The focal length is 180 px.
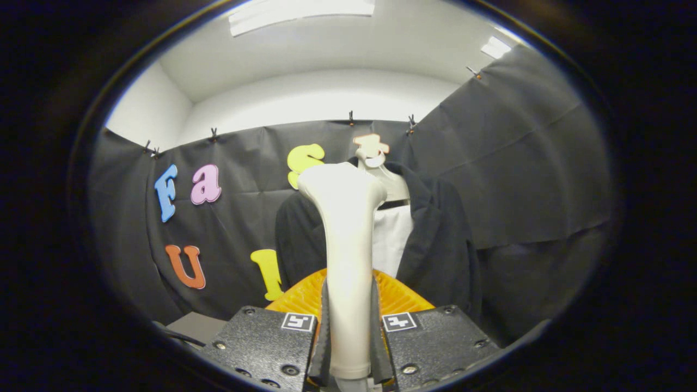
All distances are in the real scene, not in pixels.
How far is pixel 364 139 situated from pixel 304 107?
418 mm

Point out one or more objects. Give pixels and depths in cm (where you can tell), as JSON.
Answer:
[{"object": "white inner panel", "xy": [393, 237], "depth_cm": 27.9}, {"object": "cream garment steamer", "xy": [347, 244], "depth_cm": 11.8}, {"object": "black jacket", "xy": [441, 244], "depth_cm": 27.5}, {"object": "pale mannequin hanger", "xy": [393, 182]}]

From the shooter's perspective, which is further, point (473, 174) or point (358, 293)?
point (473, 174)

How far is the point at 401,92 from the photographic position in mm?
957

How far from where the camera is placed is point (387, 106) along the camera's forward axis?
0.914 m

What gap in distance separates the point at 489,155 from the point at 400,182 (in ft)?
1.417

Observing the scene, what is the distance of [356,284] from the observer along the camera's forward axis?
0.337 ft

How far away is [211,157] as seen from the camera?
0.656 metres

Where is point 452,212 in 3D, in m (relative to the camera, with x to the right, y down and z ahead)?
(0.190, 0.029, 0.299)

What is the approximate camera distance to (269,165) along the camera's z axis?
73.9cm

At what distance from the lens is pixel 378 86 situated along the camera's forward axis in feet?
3.096

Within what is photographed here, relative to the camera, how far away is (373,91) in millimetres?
928

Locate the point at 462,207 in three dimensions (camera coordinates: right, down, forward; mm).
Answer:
(222, 18, 309)

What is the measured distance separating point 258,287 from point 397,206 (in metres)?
0.752

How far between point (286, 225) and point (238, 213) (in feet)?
1.750

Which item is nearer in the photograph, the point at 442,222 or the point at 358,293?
the point at 358,293

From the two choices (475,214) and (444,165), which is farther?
(444,165)

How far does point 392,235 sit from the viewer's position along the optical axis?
0.280 meters
